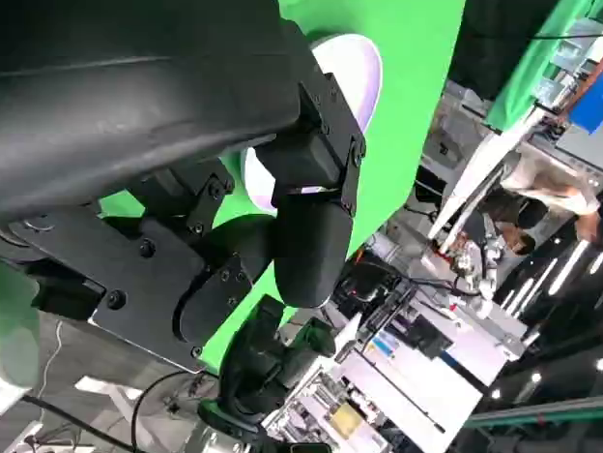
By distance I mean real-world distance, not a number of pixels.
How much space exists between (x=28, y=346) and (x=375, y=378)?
2.763 m

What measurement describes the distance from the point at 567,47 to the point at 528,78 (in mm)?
89

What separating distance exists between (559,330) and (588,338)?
47.7 cm

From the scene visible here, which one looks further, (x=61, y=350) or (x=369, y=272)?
(x=369, y=272)

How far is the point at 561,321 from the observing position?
431.5 centimetres

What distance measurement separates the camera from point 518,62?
842mm

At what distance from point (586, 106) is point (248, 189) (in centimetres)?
94.2

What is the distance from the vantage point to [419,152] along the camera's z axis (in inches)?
31.48

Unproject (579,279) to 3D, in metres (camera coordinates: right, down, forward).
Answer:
(3.133, 0.597, 4.195)

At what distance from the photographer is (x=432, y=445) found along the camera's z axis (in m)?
2.600

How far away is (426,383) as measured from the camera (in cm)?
271.5

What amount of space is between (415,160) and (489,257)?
1.750 metres

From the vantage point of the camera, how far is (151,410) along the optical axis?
2.275 metres

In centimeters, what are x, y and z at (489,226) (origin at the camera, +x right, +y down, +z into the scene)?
(117.4, -0.3, 235.2)

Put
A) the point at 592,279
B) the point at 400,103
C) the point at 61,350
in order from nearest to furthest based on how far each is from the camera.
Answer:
the point at 400,103, the point at 61,350, the point at 592,279

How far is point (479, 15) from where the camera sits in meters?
0.833

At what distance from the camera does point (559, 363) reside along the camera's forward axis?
395.2 centimetres

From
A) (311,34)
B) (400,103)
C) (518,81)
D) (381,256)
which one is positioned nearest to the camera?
(311,34)

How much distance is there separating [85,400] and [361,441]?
1.190 m

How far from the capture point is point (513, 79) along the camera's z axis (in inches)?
34.08

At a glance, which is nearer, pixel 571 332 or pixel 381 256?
pixel 381 256

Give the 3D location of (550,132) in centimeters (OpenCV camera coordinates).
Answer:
(298.9, -113.8, 448.6)

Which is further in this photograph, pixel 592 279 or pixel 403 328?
pixel 592 279
